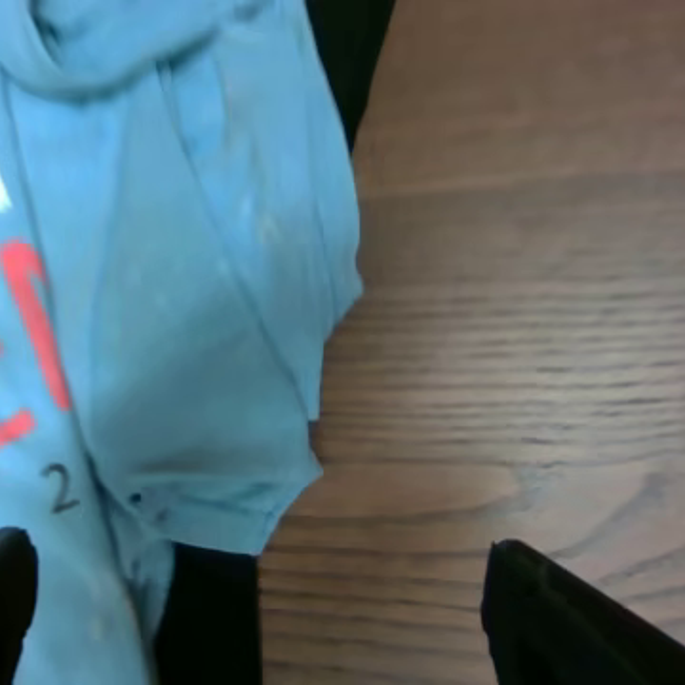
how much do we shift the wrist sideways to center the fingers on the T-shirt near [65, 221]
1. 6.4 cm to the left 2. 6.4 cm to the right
1. 6.4 cm to the left
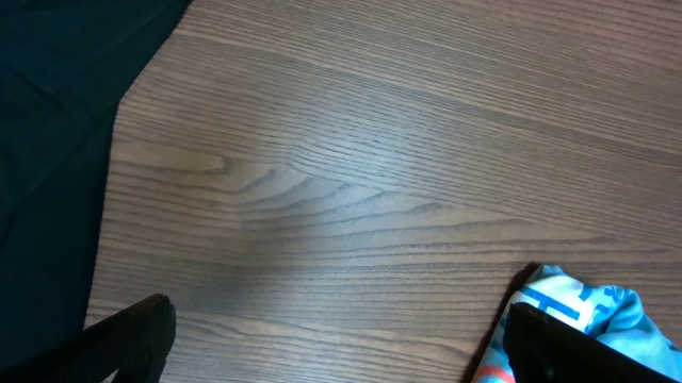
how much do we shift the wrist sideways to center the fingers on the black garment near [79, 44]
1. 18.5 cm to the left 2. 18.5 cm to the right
1. 18.5 cm to the left
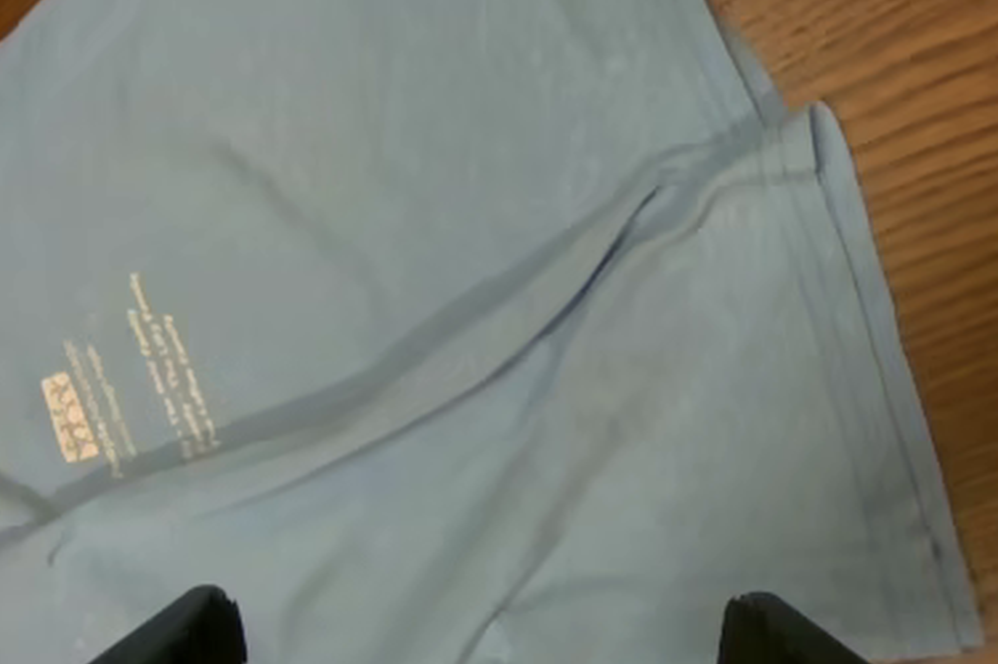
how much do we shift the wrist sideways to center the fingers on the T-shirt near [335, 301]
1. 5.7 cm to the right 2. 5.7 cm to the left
2. 5.7 cm to the left
